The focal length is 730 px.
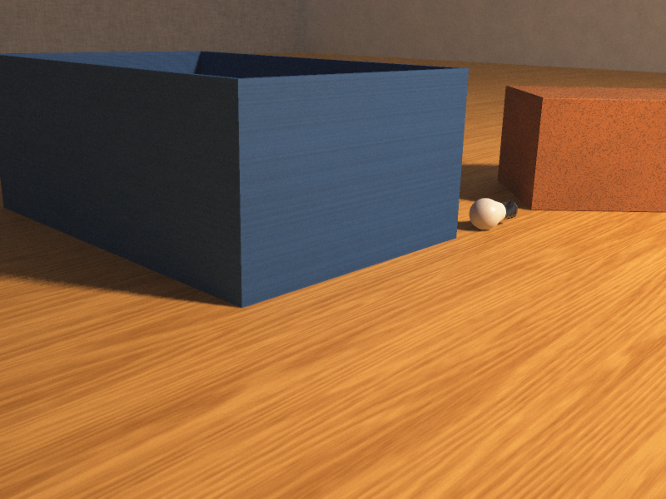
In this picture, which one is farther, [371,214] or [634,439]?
[371,214]

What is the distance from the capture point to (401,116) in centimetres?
45.4

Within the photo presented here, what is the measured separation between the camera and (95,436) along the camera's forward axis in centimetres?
26.8

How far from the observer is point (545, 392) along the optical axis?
1.009 feet

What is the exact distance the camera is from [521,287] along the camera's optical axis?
17.02 inches

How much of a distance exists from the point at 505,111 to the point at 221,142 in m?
0.405

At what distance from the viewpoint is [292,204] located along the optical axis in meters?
0.402

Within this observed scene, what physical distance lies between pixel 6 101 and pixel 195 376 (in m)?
0.338

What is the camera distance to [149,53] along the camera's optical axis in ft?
2.128

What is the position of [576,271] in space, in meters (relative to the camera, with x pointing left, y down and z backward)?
(-0.154, 0.014, -0.463)

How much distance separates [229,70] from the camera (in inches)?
26.11

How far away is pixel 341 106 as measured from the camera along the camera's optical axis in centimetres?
41.3

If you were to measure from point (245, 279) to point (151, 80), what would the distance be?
0.125 m

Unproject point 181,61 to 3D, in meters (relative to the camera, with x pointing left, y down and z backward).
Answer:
(0.140, -0.174, -0.674)

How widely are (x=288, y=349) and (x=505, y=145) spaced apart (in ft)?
1.414

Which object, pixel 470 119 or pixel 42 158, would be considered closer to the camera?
pixel 42 158

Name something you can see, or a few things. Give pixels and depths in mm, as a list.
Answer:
- bulb [491, 212]: 540 mm

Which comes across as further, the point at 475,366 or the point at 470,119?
the point at 470,119
